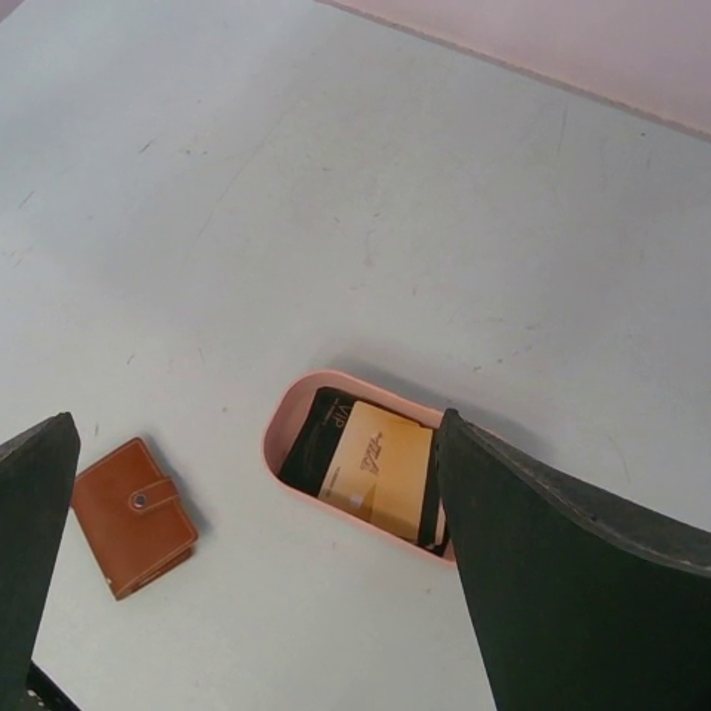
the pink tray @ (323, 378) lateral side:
Right.
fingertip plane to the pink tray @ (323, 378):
23 cm.
